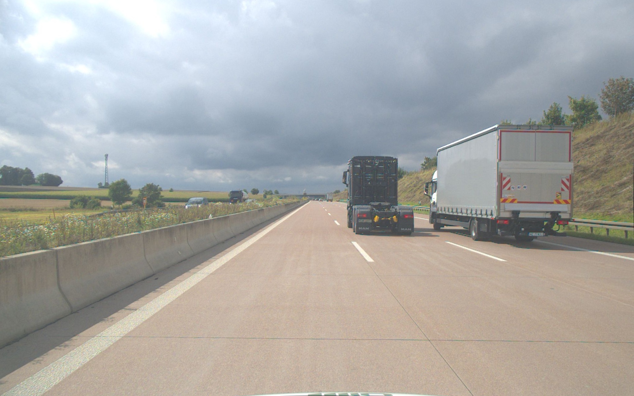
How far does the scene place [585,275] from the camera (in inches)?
439

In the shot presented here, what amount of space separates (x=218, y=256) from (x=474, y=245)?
28.8 ft

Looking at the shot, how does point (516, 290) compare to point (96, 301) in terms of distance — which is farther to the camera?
point (516, 290)

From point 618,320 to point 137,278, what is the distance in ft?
24.9

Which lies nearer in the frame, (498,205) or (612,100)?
(498,205)

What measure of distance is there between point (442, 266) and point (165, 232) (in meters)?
6.34

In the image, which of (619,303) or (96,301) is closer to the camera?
(96,301)

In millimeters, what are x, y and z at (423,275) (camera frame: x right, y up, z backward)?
(2063, -1559, -10823)

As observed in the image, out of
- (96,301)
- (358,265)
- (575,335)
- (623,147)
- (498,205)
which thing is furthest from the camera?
(623,147)

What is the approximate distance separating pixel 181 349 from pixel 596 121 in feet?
181

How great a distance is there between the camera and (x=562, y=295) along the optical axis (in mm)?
8721

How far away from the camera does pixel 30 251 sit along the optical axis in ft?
21.6

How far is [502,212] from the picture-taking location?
17281mm

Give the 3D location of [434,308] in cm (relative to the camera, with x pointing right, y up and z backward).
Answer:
(161, -155, -762)

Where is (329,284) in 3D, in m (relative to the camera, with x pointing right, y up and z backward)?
(0.12, -1.53, -9.47)

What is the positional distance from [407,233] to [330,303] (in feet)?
47.4

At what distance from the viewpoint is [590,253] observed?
52.3ft

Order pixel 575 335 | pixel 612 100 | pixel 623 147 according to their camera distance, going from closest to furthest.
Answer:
pixel 575 335
pixel 623 147
pixel 612 100

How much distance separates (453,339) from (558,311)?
8.10 feet

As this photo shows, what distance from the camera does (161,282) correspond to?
9.61 meters

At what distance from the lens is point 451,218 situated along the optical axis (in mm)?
24913

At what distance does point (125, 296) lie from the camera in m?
8.20

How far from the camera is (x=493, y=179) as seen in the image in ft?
59.4
